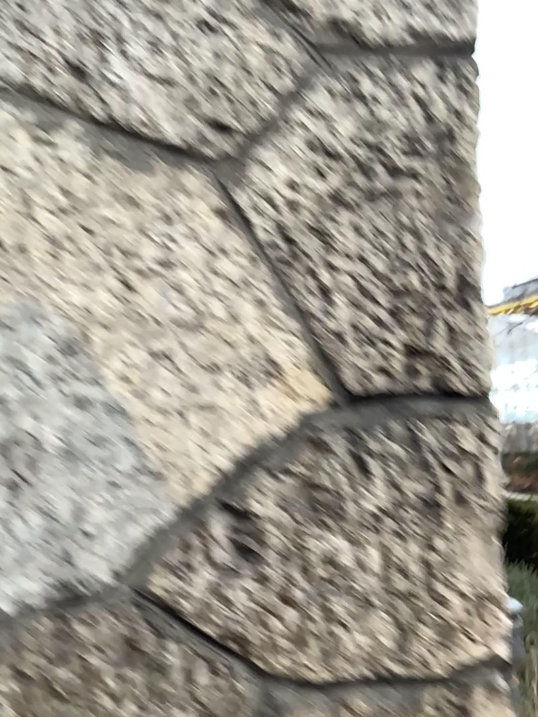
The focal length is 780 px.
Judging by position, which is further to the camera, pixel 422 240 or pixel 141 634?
pixel 422 240

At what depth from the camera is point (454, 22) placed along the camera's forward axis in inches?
38.2

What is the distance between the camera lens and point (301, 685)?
86 cm

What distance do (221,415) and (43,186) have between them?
13.5 inches

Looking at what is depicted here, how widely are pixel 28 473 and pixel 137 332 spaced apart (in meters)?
0.20

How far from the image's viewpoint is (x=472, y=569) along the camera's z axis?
0.90 meters

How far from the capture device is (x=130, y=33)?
0.94 metres

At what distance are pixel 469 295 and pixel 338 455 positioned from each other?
9.6 inches

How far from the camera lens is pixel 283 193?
3.05 ft

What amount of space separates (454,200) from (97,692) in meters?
0.71

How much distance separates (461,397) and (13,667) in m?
0.59

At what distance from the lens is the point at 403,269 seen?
93cm

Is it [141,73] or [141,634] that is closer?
[141,634]

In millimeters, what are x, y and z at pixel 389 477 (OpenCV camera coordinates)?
(138, 137, 898)

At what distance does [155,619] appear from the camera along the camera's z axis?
86 centimetres

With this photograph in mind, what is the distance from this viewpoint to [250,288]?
91 cm

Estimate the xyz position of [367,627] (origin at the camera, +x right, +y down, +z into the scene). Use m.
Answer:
(0.11, 0.30, 0.87)

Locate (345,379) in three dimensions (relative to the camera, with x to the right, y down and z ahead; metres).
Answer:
(0.09, 0.02, 0.91)

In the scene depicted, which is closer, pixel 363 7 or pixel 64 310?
pixel 64 310

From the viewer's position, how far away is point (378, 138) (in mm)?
952

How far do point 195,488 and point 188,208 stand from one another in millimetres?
328
